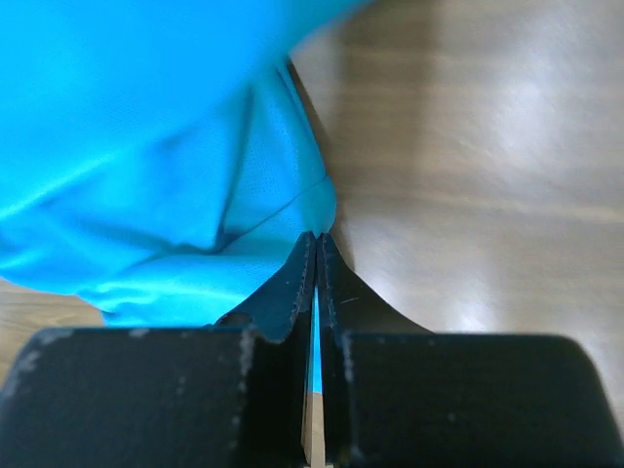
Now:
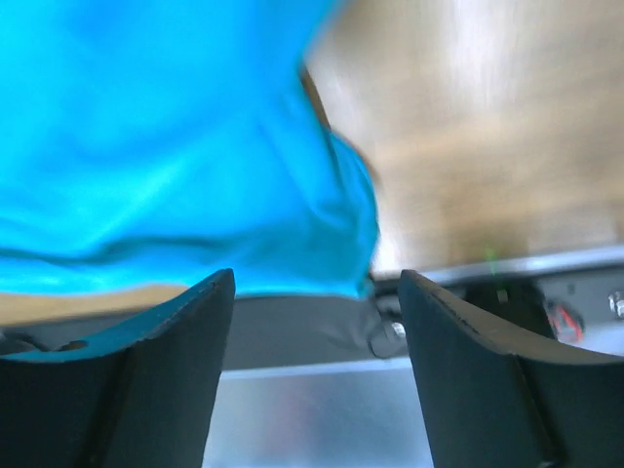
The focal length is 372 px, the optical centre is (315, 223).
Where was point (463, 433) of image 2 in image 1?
on the gripper
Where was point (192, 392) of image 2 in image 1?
on the gripper
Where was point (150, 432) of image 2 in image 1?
on the gripper
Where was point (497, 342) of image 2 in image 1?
on the gripper
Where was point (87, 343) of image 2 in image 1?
on the gripper
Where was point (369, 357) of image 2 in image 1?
out of view
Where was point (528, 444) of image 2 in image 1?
on the gripper
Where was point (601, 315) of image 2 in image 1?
out of view
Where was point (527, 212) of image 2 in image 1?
out of view
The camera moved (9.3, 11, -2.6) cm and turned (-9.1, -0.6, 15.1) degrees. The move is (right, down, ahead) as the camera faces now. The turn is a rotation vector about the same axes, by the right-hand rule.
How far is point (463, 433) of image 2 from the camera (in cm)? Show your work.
In image 1: it moves with the camera, so can't triangulate
Depth ≈ 8.9 cm
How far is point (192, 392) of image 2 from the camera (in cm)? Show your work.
In image 1: it moves with the camera, so can't triangulate
Depth ≈ 10.2 cm
